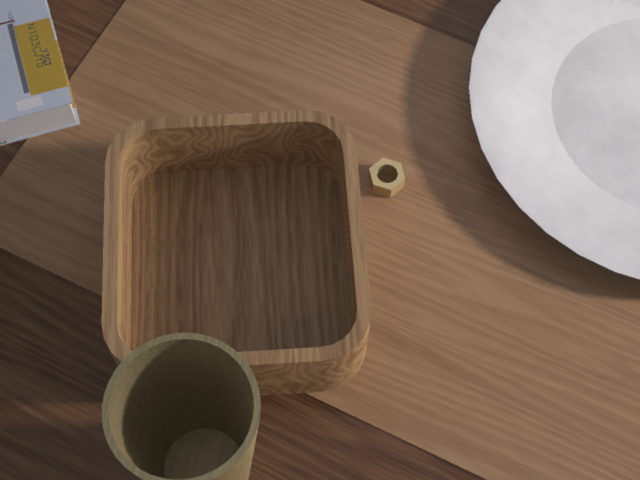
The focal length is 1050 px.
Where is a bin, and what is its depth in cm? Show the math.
Location: (240, 243)
Opposite edges: (103, 261), (365, 248)
Apparent span = sqrt((365 - 103)**2 + (261 - 248)**2) = 262 px
Real span ~ 13.7 cm
Depth = focal length * real span / apparent span = 1050 * 13.7 / 262 = 54.9 cm
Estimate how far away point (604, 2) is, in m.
0.678
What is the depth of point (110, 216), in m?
0.559
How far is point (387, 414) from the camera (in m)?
0.568
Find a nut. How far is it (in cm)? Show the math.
Location: (386, 168)
Opposite edges: (369, 172), (404, 182)
Apparent span = sqrt((404 - 369)**2 + (182 - 172)**2) = 36 px
Real span ~ 2.2 cm
Depth = focal length * real span / apparent span = 1050 * 2.2 / 36 = 64.2 cm
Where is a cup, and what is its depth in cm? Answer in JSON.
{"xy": [183, 410], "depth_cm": 53.4}
